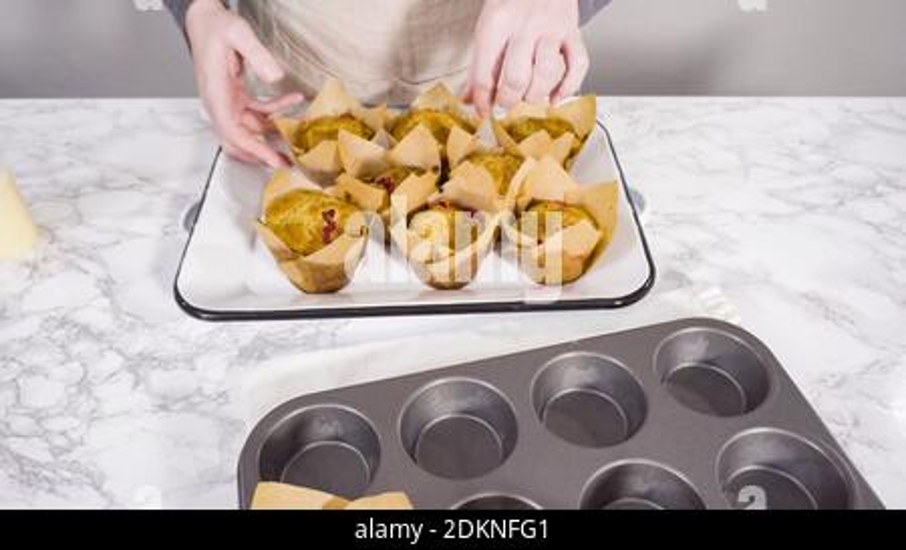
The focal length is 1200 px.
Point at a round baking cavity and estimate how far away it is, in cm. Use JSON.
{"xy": [782, 474], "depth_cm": 73.0}
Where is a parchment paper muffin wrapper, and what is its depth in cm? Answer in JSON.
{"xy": [321, 498], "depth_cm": 67.7}
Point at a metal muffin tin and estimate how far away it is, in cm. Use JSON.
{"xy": [570, 434], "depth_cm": 75.5}
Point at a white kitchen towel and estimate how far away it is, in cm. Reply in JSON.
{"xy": [454, 345], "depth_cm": 79.9}
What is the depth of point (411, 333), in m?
0.819
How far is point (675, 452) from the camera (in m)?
0.713
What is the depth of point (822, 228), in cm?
91.5
